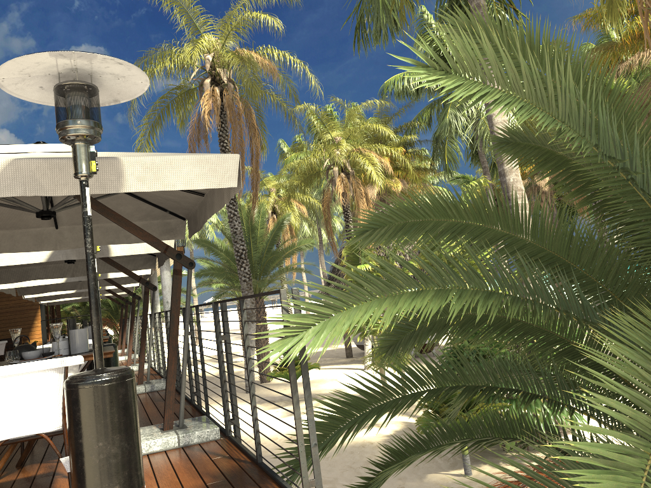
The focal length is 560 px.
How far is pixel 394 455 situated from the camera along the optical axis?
378cm

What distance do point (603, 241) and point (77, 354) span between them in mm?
3481

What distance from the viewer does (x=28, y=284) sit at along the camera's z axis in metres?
8.99

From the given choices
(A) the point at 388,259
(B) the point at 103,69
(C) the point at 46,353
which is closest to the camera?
(B) the point at 103,69

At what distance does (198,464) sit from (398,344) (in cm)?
183

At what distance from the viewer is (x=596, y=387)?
10.4 ft

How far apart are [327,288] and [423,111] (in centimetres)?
2689

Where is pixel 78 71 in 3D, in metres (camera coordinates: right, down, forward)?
(-1.23, -0.80, 2.80)

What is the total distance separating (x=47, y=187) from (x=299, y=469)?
6.84 ft

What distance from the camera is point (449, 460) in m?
8.87

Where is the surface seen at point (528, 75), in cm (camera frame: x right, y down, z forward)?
(85, -66, 237)

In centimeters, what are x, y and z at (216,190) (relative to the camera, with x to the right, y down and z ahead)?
(-82, -32, 426)

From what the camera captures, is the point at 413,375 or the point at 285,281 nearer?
the point at 413,375

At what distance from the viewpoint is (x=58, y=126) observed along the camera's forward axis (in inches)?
105

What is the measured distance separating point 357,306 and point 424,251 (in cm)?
46

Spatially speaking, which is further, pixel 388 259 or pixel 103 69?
pixel 388 259

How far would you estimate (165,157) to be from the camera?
11.0 ft

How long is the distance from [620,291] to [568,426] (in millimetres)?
2299

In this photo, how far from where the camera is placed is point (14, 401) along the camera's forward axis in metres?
2.93

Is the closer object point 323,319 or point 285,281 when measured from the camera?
point 323,319

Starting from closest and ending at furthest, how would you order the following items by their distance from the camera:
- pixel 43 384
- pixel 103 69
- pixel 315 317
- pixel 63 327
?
pixel 315 317
pixel 103 69
pixel 43 384
pixel 63 327

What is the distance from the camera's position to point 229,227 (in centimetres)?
1973

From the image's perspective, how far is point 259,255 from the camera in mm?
19461
